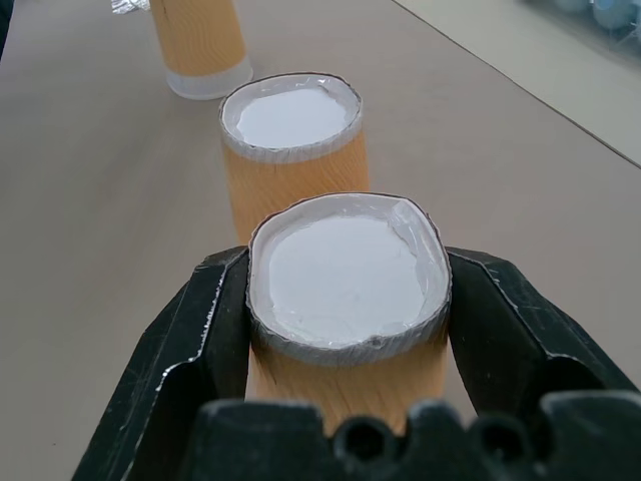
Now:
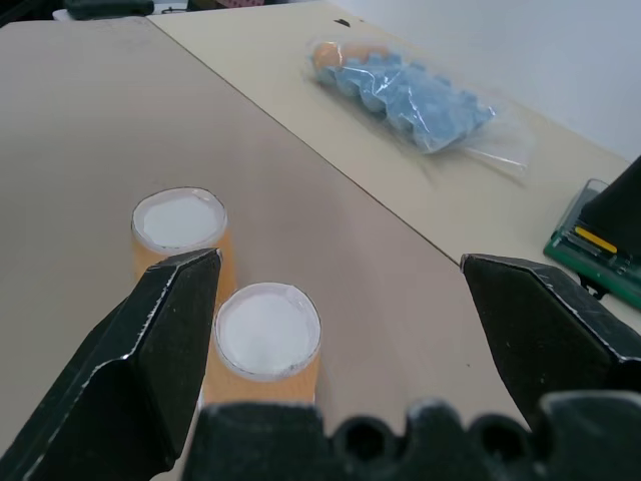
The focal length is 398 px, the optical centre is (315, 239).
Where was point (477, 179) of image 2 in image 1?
out of view
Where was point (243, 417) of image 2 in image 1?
on the gripper
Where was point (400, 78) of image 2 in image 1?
out of view
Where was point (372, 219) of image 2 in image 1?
[600, 175]
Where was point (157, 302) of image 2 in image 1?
on the gripper
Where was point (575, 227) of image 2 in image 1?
out of view
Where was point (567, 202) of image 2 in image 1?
out of view
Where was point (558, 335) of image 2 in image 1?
on the gripper
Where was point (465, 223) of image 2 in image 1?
out of view
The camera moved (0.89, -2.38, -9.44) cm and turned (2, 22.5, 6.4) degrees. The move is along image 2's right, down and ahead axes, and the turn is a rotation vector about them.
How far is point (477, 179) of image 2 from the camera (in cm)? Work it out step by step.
Same point in image 1: out of view, so can't triangulate
Estimated depth ≈ 45.7 cm
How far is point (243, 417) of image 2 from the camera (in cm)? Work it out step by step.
Same point in image 1: it moves with the camera, so can't triangulate
Estimated depth ≈ 4.7 cm
